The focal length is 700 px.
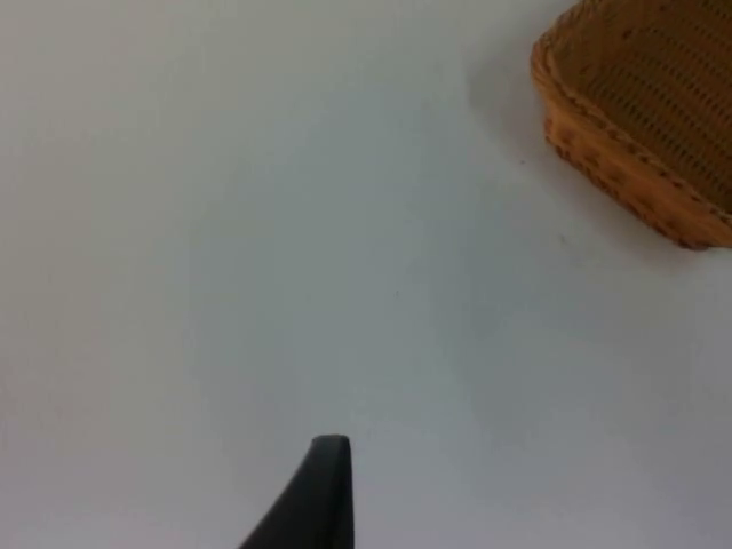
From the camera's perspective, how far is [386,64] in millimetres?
483

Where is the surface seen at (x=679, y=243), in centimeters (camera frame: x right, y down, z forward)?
(19.8, -2.8, 45.2)

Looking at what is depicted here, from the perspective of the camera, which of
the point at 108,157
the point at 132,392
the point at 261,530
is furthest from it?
the point at 108,157

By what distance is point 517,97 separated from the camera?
1.605ft

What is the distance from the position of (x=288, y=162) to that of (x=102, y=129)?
0.114 meters

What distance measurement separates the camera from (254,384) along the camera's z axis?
1.276 ft

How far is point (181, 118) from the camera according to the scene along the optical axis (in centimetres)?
44.3

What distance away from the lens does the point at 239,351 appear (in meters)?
0.394

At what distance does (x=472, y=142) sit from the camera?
1.541ft

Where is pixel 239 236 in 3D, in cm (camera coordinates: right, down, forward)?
(-7.8, -3.1, 41.9)

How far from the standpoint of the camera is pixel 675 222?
1.423ft

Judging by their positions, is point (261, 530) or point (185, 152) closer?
point (261, 530)

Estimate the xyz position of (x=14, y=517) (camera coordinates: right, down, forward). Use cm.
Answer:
(-17.5, 11.3, 34.7)

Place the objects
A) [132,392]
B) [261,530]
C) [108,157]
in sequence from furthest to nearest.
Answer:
[108,157], [132,392], [261,530]

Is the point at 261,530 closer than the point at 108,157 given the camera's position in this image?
Yes

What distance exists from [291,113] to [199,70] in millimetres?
66

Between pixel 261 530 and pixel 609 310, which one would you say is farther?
pixel 609 310

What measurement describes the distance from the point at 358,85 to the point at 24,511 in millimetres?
321

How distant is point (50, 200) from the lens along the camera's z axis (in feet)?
1.344

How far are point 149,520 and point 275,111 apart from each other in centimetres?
25.7

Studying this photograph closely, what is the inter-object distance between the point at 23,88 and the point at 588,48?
14.49 inches

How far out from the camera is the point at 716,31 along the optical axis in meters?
0.502

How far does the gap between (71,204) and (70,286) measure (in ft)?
0.169
